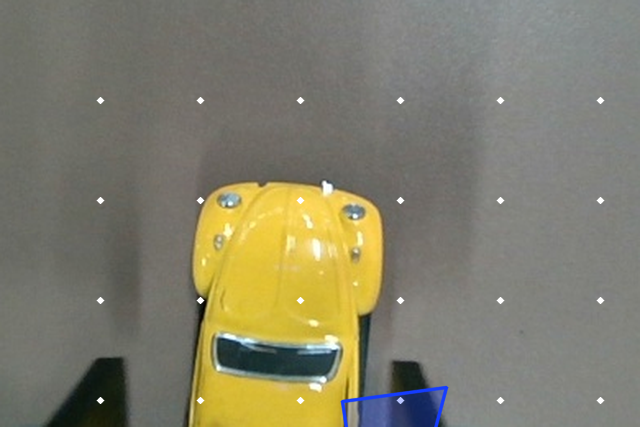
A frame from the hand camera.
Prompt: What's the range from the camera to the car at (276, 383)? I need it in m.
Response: 0.144

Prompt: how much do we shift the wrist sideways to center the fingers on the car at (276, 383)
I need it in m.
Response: 0.004 right

